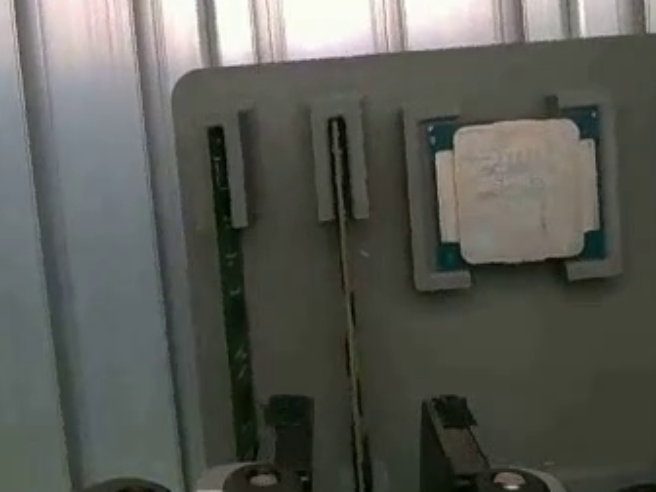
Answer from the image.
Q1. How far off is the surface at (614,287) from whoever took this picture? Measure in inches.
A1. 9.9 inches

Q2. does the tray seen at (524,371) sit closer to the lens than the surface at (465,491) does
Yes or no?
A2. no

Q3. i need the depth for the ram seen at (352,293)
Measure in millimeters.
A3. 248 millimeters

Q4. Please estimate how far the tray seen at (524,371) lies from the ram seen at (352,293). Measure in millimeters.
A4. 62 millimeters

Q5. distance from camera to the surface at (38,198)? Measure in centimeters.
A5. 26.0 centimeters

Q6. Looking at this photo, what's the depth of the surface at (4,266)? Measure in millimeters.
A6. 262 millimeters

